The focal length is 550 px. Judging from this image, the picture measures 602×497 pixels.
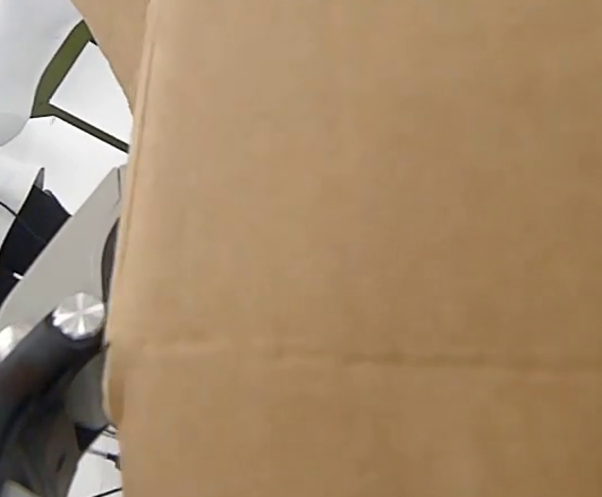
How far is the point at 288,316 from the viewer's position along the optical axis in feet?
0.20

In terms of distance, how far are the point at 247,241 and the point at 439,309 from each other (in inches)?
0.82

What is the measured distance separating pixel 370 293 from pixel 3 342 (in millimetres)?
53

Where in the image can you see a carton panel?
(474, 293)

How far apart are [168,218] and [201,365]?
0.055 feet

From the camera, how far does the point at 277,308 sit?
60 millimetres

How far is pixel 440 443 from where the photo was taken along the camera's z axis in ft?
0.19

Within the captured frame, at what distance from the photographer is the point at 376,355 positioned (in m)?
0.06

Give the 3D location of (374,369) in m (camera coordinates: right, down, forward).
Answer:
(0.007, 0.012, 0.059)

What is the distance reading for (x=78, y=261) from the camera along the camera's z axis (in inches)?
3.54

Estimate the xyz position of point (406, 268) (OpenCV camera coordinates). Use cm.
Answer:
(1.1, 0.2, 6.1)

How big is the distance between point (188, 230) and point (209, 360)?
14 millimetres

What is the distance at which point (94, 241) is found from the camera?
93 mm

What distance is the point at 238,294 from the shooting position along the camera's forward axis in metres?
0.06

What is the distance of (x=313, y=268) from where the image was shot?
61 millimetres
